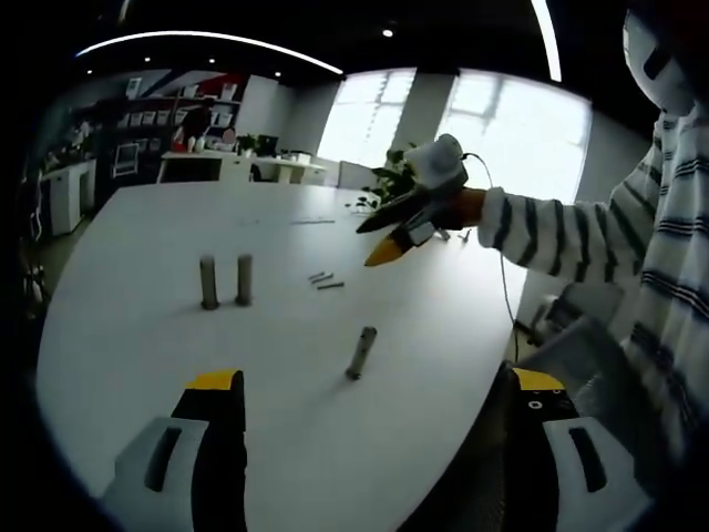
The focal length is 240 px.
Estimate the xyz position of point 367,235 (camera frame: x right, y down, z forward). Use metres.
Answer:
(-0.010, -0.102, 0.681)

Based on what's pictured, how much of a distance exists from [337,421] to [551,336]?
145.1 centimetres

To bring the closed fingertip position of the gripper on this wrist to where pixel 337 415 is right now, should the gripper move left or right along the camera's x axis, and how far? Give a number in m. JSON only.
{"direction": "left", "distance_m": 0.033}

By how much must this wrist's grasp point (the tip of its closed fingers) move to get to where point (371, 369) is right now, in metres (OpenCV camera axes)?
(-0.003, 0.050, 0.127)

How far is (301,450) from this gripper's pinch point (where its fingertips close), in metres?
0.103

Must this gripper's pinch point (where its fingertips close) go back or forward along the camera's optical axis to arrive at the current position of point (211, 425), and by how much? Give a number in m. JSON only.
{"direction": "back", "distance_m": 0.062}

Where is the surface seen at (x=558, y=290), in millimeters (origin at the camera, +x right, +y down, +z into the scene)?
(1884, 206, 1794)

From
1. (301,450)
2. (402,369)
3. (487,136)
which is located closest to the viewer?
(301,450)

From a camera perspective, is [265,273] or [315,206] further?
[315,206]

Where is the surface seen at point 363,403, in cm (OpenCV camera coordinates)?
(-0.7, 12.8, 19.9)

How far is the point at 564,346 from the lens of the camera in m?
0.206

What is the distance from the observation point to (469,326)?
383mm

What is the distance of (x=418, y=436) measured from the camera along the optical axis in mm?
177

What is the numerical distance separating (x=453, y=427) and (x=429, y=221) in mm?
249

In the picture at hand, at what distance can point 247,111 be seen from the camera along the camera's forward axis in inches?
147.24

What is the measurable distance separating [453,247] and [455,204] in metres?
0.636

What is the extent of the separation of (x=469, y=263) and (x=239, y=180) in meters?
2.812

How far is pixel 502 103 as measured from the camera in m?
1.864

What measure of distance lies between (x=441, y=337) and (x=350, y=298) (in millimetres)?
150

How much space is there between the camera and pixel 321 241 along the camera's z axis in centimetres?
53.5

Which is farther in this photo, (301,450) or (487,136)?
(487,136)

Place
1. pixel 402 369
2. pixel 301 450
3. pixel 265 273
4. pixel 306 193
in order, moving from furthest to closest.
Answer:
1. pixel 306 193
2. pixel 265 273
3. pixel 402 369
4. pixel 301 450

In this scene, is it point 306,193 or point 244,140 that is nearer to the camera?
point 306,193

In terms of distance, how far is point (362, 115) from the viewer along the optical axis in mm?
3285

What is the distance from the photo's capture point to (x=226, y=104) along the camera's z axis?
333.8 cm

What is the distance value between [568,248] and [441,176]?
0.681ft

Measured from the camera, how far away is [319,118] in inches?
154.51
